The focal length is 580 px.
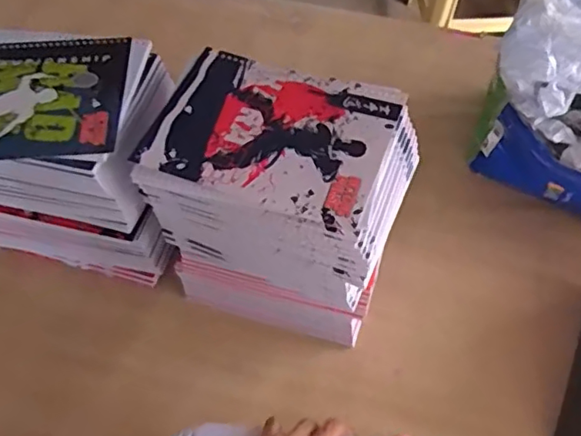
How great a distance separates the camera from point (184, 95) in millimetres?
521

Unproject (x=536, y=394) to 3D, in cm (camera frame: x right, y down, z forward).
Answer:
(25.5, 18.2, 58.2)

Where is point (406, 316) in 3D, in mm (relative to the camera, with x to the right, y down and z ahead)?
(132, 111, 646)

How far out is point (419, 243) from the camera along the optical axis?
0.691 m

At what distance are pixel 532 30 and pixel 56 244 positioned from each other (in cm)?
54.3

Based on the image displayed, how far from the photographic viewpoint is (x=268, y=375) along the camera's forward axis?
62.5cm

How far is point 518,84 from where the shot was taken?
21.08 inches

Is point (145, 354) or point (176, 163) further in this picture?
point (145, 354)

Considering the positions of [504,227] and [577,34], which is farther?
[504,227]

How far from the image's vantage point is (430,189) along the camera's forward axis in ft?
2.416

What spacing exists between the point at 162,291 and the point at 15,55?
0.948 feet

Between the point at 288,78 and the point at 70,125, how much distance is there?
19.7 cm

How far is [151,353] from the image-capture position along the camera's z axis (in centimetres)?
65.1

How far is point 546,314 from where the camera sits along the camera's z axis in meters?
0.630

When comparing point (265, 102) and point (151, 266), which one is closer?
point (265, 102)

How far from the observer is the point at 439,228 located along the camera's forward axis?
0.701m

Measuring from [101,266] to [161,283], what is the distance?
0.244 ft

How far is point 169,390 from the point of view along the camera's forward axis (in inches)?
24.93

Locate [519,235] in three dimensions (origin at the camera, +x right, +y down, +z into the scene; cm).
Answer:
(28.5, 2.2, 70.7)

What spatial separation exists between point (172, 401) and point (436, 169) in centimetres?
43.8

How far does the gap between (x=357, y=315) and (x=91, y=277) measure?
12.98 inches

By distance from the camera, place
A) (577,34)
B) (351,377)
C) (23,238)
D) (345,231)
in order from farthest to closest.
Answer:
(23,238) → (351,377) → (577,34) → (345,231)

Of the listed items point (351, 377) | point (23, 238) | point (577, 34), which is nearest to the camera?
point (577, 34)
